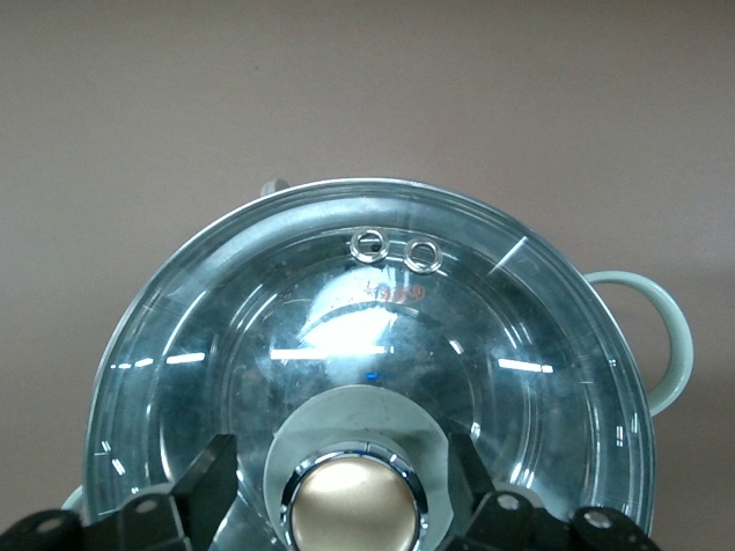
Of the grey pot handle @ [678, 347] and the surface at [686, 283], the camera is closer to the grey pot handle @ [678, 347].
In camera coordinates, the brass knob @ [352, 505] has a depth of one hundred thirty-five millimetres.
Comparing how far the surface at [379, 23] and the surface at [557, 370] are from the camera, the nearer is the surface at [557, 370].
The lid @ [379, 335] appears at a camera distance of two hundred nineteen millimetres.
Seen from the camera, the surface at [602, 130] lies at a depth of three hundred twenty-five millimetres.
